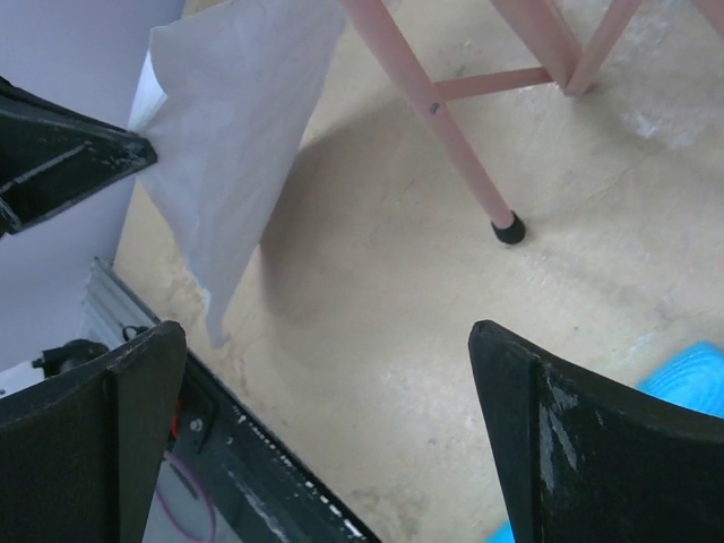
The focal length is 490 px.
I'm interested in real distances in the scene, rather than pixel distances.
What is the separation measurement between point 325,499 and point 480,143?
1.082 feet

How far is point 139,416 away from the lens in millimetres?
110

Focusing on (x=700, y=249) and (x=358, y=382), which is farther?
(x=358, y=382)

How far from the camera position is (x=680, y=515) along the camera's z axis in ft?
0.209

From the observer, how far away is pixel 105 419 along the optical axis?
0.094 m

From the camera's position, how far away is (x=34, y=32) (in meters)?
0.593

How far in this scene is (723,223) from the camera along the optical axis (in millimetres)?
281

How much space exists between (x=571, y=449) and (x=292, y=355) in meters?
0.405

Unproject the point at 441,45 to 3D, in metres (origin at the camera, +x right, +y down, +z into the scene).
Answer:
(0.064, -0.182, 0.403)

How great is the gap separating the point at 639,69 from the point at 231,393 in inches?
18.51

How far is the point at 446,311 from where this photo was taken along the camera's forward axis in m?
0.380

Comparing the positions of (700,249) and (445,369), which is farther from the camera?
(445,369)

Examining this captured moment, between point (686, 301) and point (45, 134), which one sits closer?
point (45, 134)

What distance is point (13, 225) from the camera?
0.793ft

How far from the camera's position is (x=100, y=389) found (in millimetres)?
92

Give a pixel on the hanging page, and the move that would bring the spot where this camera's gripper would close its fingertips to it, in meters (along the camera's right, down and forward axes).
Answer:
(229, 147), offset (-0.070, -0.092, 0.145)

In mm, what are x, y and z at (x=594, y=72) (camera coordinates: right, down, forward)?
(137, -117, 298)

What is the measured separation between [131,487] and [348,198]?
14.34 inches
